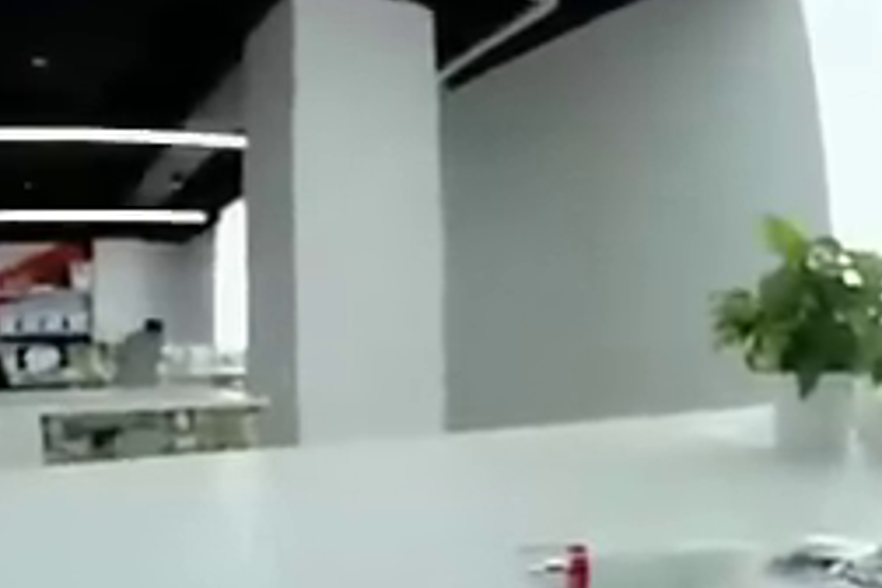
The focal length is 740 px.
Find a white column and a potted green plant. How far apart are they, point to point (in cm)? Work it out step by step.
White column: pixel (337, 68), depth ≈ 308.9 cm
Potted green plant: pixel (813, 327), depth ≈ 95.1 cm
Difference in the image plane ≈ 153.0 cm
Depth difference = 308.9 - 95.1 = 213.8 cm
Distance = √(difference in the image plane² + depth difference²) = √(153.0² + 213.8²) = 262.9 cm
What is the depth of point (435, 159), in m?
3.297
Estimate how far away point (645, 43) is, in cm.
290.0
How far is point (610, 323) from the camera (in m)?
3.269
